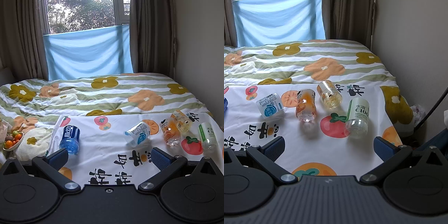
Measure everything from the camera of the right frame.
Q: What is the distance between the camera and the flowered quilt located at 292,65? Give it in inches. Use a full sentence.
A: Along the camera's viewing axis, the flowered quilt located at 292,65 is 37.8 inches out.
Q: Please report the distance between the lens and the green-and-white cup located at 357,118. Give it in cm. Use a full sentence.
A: In this image, the depth of the green-and-white cup located at 357,118 is roughly 35.6 centimetres.
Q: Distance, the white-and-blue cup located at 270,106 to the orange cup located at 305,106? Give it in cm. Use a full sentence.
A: Measured point to point, the white-and-blue cup located at 270,106 and the orange cup located at 305,106 are 11.3 centimetres apart.
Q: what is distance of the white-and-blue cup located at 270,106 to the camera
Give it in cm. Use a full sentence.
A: From where the picture was taken, the white-and-blue cup located at 270,106 is about 37.9 centimetres away.
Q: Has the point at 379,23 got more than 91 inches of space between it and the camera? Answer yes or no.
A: No
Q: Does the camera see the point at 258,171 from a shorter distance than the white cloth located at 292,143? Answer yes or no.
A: Yes
